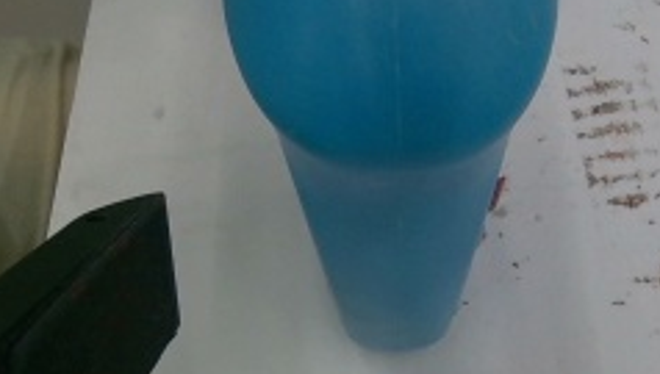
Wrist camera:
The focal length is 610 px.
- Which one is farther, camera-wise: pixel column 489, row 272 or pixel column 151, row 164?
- Pixel column 151, row 164.
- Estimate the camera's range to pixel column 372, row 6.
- About 7.6 centimetres.
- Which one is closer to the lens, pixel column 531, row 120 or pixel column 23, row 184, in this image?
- Pixel column 531, row 120.
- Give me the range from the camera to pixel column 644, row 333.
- About 21.6 centimetres.
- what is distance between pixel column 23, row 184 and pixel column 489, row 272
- About 31.4 centimetres.
